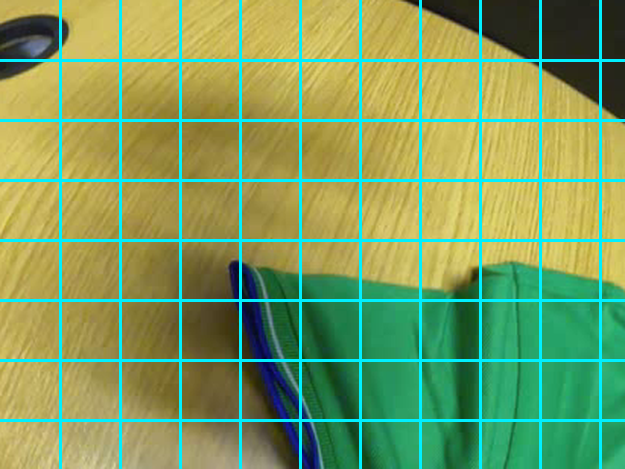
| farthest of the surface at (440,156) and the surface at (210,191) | surface at (440,156) |
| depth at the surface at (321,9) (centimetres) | 23 |
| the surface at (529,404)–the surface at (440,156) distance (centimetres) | 12 |
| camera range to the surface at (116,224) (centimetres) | 15 |
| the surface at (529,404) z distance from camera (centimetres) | 15 |
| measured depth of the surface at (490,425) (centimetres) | 14 |
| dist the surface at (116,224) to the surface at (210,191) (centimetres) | 3 |
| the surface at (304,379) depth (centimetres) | 14 |
